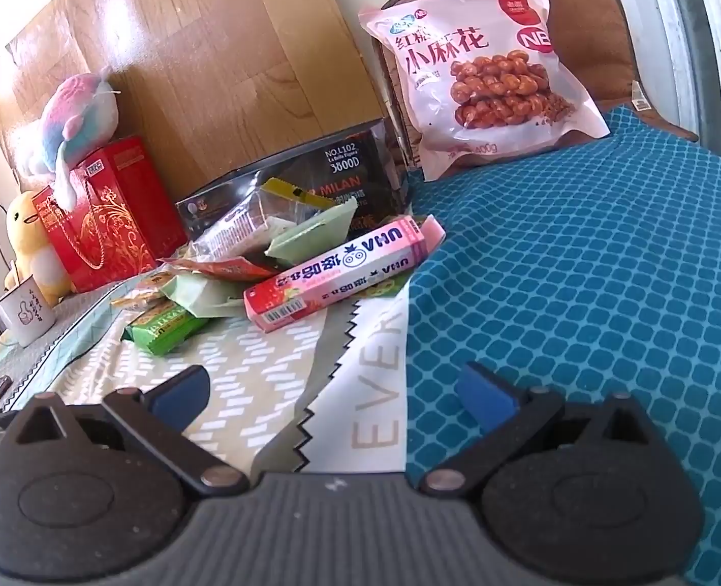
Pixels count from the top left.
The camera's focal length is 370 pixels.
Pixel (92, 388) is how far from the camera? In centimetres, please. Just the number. 24.0
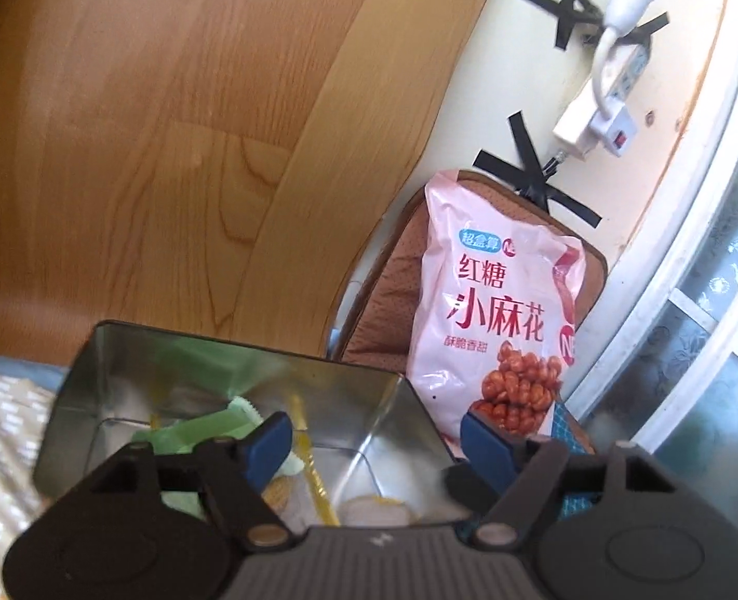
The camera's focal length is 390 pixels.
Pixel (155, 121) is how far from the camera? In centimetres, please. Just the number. 20.3
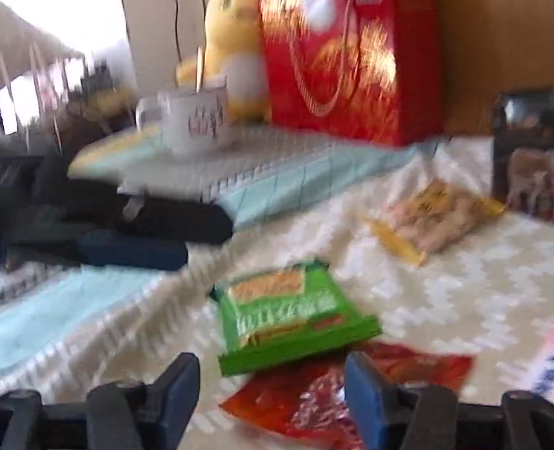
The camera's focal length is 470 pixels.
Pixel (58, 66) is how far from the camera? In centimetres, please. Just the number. 86.8
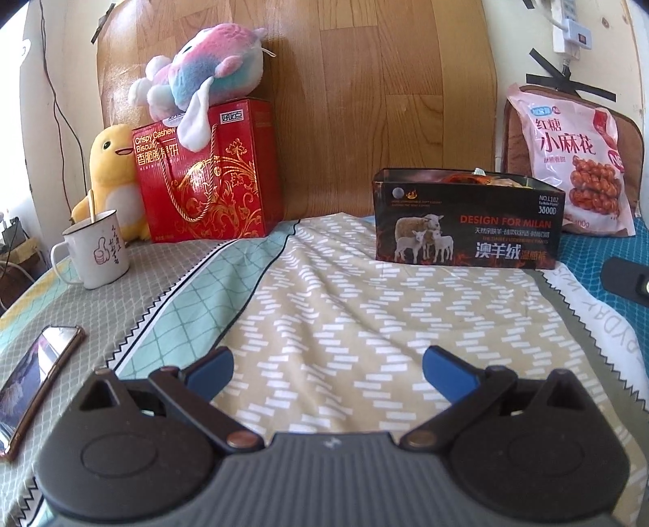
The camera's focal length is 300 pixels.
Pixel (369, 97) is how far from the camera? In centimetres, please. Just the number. 39.5
